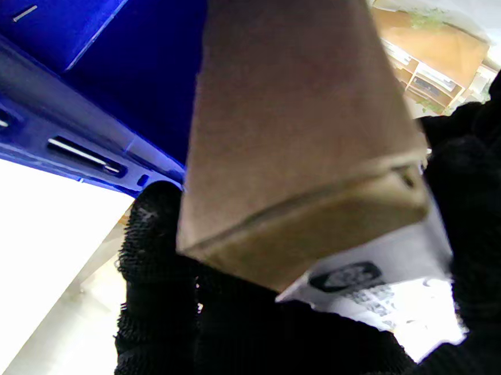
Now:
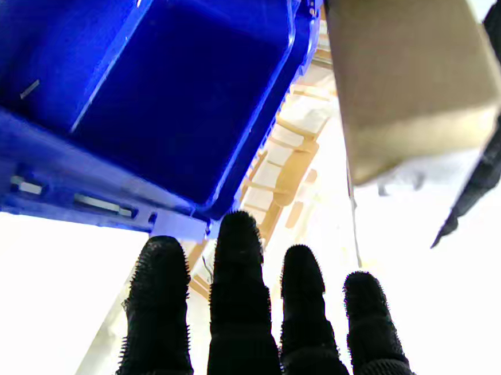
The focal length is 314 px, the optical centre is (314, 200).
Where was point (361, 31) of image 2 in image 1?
moved
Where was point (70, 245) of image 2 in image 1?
[48, 194]
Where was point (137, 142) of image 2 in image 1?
[137, 94]
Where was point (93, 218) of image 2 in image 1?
[72, 172]
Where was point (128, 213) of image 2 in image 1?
[115, 171]
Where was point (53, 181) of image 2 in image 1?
[23, 116]
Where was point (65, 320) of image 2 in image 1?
[33, 271]
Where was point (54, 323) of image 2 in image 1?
[20, 273]
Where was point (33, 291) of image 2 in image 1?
[1, 236]
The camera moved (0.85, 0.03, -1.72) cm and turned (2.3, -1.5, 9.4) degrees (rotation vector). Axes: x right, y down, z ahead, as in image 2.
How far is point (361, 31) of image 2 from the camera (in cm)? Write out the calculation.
In image 1: it moved, so can't triangulate
Depth by eye: about 7.9 cm
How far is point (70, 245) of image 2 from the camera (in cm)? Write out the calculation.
In image 1: (48, 194)
Lens distortion: small
With the camera's turn undone = (48, 194) rotated by (-2.3, 1.5, -9.4) degrees = (65, 249)
Disparity in x = 65 - 70 = -5 px, too small to triangulate
Depth by eye: about 30.3 cm
